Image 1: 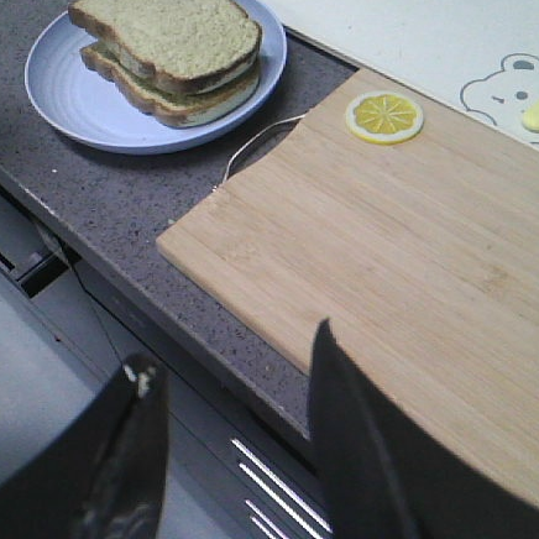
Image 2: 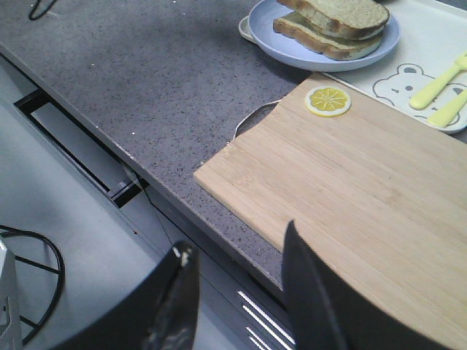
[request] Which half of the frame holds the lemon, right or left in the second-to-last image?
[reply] right
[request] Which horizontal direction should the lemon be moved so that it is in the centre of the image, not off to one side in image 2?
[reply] left
